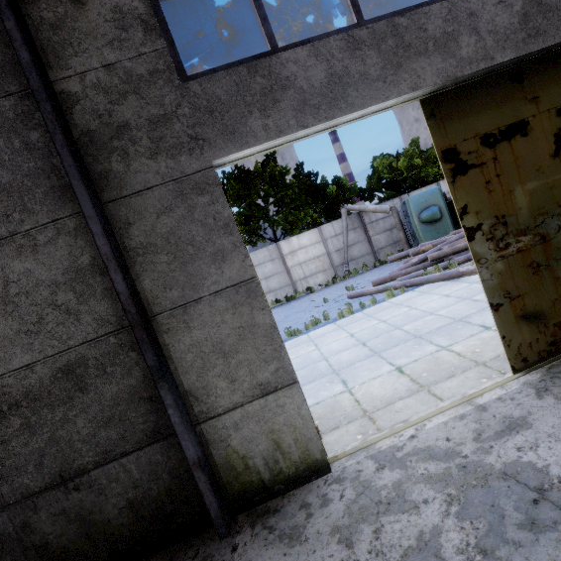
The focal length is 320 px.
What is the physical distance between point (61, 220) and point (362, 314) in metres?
8.80

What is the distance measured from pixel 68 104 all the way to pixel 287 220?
20.4m

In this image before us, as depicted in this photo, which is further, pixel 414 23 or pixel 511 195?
pixel 511 195

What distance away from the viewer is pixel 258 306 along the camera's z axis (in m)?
3.68

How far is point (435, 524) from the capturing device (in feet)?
8.92

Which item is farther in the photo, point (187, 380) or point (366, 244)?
point (366, 244)

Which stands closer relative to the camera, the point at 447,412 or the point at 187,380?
the point at 187,380

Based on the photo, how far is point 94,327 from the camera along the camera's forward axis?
3.57m

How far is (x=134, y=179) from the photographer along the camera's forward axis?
3527mm

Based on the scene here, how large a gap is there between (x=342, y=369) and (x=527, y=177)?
4.73 meters

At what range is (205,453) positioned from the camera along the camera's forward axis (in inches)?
146

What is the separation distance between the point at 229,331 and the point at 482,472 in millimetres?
2901

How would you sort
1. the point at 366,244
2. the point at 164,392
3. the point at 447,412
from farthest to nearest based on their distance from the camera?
the point at 366,244, the point at 447,412, the point at 164,392

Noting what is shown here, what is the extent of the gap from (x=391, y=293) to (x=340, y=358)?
4506 millimetres

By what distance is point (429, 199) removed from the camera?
1662cm

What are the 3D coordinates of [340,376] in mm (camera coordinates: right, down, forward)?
(1257, 1975, 6558)

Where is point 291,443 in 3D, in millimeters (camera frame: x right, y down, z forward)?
(144, 1920, 3778)

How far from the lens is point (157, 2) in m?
3.52

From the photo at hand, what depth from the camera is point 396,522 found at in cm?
288

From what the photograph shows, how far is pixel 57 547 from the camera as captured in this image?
3.64 metres

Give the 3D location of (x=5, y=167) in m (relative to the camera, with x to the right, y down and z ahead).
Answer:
(-2.88, -1.20, 3.43)

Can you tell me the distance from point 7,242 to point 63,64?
197cm

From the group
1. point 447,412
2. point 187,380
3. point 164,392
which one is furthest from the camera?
point 447,412
